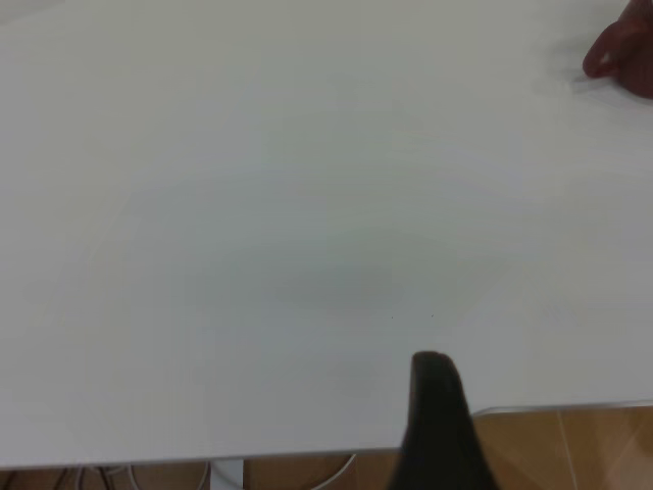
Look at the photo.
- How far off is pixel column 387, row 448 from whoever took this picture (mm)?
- Somewhere near 92 mm.
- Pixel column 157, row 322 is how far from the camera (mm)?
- Close to 469 mm.
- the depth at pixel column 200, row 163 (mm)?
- Estimated at 533 mm.
